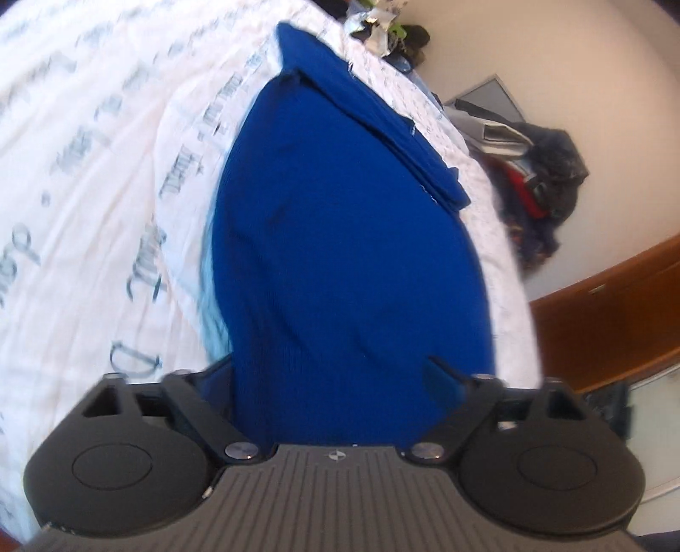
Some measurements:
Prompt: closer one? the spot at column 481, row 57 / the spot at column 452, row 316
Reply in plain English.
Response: Between the spot at column 452, row 316 and the spot at column 481, row 57, the nearer to the camera turns out to be the spot at column 452, row 316.

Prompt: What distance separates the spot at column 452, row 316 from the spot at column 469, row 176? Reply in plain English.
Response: The actual distance between the spot at column 452, row 316 and the spot at column 469, row 176 is close to 67.6 centimetres.

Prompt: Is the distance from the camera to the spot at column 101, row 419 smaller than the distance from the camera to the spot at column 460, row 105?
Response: yep

